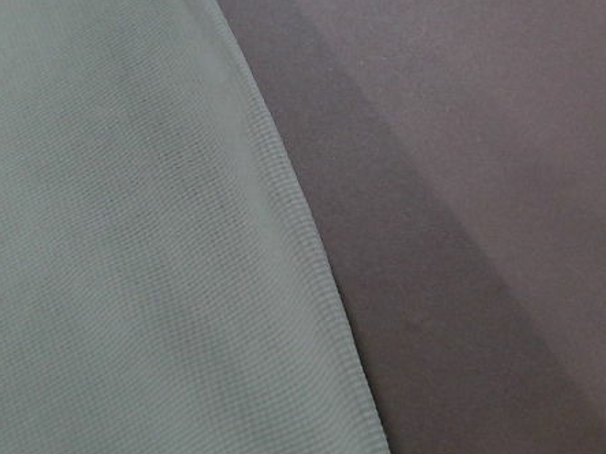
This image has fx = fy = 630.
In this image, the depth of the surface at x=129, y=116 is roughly 249 mm.
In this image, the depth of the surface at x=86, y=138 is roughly 251 mm.
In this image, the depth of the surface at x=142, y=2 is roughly 262 mm.
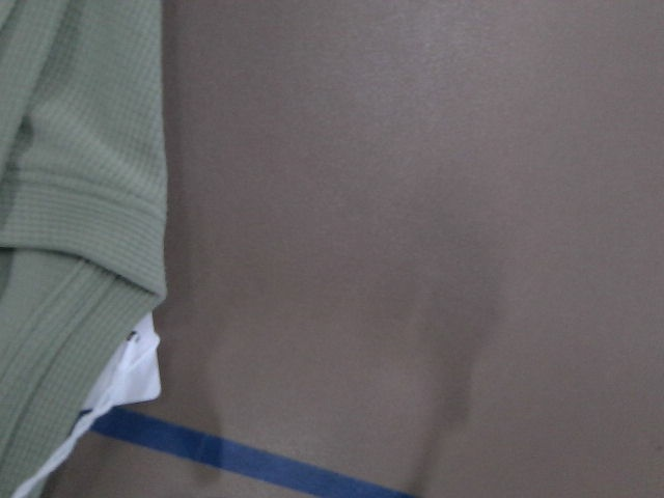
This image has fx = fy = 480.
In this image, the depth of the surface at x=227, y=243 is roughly 154 mm.
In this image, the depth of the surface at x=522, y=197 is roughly 179 mm.
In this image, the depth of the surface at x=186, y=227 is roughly 151 mm.
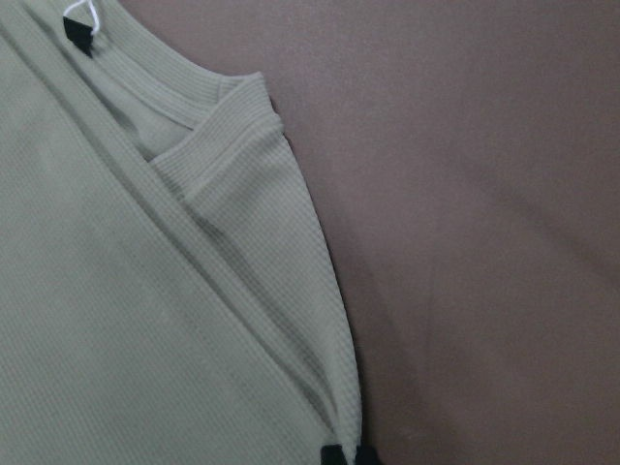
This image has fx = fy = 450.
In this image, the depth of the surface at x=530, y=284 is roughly 154 mm.
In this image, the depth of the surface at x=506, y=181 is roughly 160 mm.
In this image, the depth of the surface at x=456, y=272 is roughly 160 mm.
